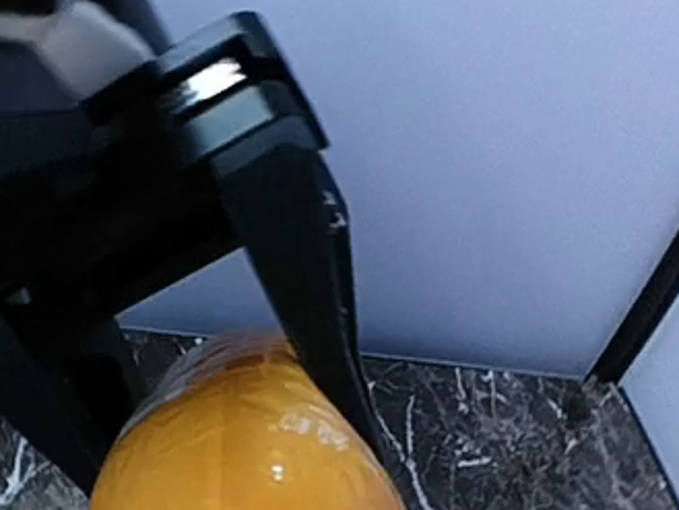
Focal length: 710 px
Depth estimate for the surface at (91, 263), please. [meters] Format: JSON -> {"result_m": 0.142}
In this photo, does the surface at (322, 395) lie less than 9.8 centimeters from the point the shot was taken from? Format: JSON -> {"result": false}
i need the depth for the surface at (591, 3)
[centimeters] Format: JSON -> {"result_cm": 59.5}
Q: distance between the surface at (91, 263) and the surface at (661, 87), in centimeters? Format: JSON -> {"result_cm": 66.6}
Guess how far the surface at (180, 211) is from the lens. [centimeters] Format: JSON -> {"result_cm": 14.2}
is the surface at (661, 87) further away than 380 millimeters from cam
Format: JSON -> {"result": true}
